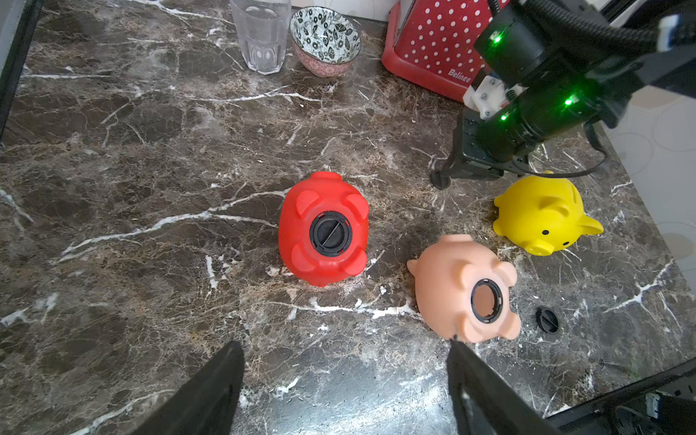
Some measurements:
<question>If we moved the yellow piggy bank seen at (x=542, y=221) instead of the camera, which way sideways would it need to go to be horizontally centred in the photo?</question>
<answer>left</answer>
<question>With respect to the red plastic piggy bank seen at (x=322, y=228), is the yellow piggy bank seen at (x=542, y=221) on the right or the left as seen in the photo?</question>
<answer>right</answer>
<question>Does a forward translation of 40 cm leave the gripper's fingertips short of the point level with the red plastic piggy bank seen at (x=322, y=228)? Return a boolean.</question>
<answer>False</answer>
